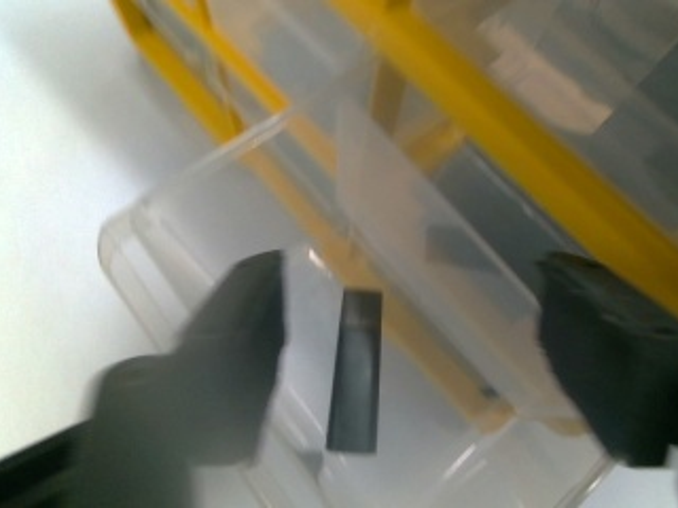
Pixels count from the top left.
Q: Now determine: the point at (371,464) or the point at (257,248), which is farther from the camera?
A: The point at (257,248).
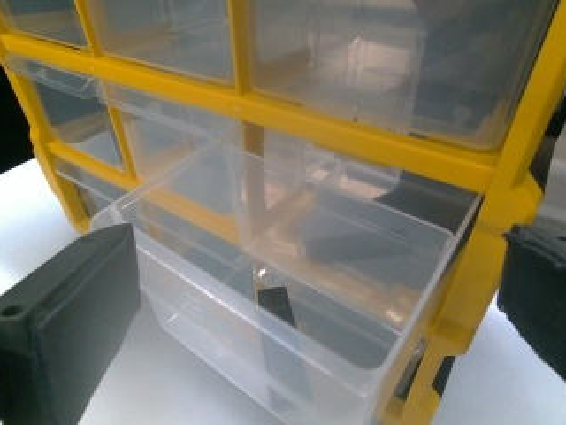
Q: Now determine: the point at (506,344) or the point at (211,101), which is farther from the camera?
A: The point at (506,344).
